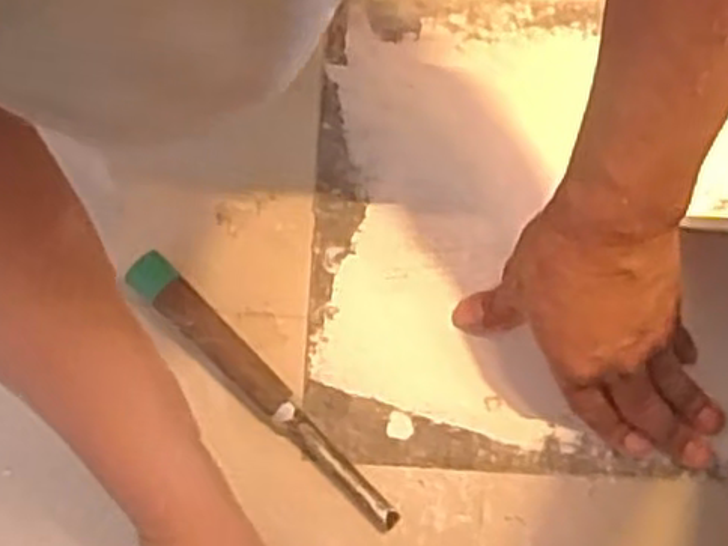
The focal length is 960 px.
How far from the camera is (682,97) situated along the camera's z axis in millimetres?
376

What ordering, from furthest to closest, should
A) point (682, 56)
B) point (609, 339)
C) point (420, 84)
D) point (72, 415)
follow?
point (420, 84) → point (609, 339) → point (72, 415) → point (682, 56)

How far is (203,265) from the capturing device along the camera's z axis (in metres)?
0.555

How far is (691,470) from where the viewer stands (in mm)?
541

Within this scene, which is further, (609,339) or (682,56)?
(609,339)

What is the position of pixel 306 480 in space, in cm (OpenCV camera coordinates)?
(-3.2, 11.6, 53.6)

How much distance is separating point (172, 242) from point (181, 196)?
0.101 feet

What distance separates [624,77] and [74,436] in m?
0.273

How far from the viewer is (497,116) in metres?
0.583

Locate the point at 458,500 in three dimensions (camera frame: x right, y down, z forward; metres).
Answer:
(0.052, 0.127, 0.538)

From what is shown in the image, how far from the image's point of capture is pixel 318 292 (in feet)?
1.828

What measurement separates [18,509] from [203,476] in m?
0.168

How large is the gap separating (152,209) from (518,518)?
27.4cm

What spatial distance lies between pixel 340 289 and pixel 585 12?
23.2cm

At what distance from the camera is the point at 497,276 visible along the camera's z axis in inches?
22.29

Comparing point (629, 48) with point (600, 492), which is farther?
point (600, 492)

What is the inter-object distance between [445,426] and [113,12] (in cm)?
37.2

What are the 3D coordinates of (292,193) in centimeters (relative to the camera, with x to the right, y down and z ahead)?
(-4.3, -4.8, 57.1)

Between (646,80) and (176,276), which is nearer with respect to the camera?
(646,80)

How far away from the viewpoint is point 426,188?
1.879 ft

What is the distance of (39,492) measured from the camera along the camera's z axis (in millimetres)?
531

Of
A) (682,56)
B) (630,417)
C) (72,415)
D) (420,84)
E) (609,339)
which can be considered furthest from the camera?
(420,84)

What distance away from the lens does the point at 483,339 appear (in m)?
0.552
